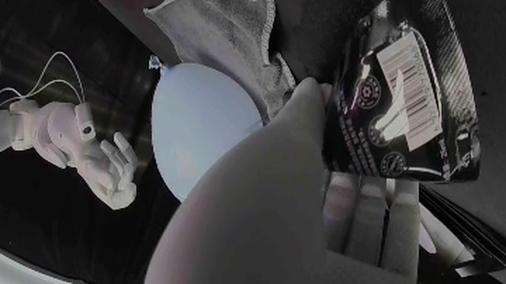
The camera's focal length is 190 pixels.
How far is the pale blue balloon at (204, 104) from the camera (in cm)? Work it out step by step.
Real size ≈ 14.0 cm
Edges: (153, 153), (232, 79)
Size in the image = √((232 - 153)² + (153 - 79)²) = 108 px
Distance from the camera = focal length · real size / size in the image = 190 · 14.0 / 108 = 24.6 cm
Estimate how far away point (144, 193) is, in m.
1.214
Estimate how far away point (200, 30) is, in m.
0.200
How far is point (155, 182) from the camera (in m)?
1.256
